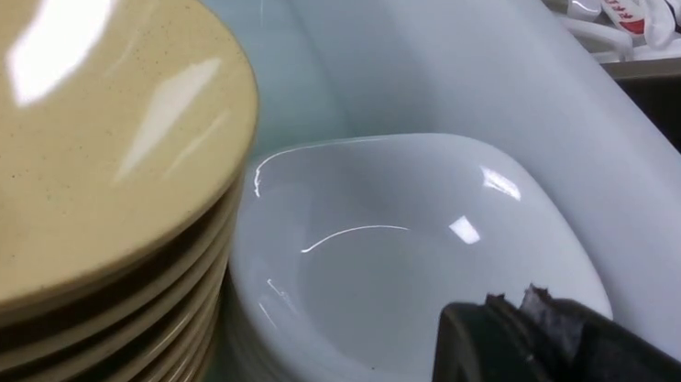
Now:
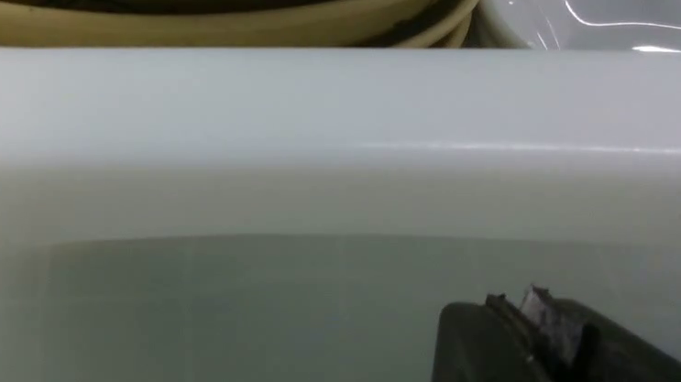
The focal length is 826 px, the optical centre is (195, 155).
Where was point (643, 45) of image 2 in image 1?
[366, 242]
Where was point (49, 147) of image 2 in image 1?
out of view
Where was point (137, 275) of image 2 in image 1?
out of view
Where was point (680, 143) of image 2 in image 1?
out of view
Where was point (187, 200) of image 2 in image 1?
out of view
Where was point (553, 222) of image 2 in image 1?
out of view
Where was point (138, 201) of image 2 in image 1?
out of view
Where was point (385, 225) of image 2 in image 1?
out of view
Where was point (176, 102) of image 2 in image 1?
out of view
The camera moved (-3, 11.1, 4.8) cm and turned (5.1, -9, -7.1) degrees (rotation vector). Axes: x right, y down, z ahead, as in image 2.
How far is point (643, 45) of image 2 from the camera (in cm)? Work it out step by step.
In image 1: (366, 242)
Lens distortion: small
Without the rotation = (366, 242) rotated by (-5.1, 9, 7.1) degrees = (493, 353)
Shift in y = 353 - 45 = 308 px
Pixels from centre = 353 - 155 = 198 px
Depth = (focal length · move down - pixels from centre · move ahead) / shift = (826 · 11.1 - 198 · 4.8) / 308 = (9168.6 - 950.4) / 308 = 8218.2 / 308 = 26.7 cm
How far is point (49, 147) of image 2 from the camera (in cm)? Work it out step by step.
In image 1: out of view, so can't triangulate
Depth ≈ 13.4 cm
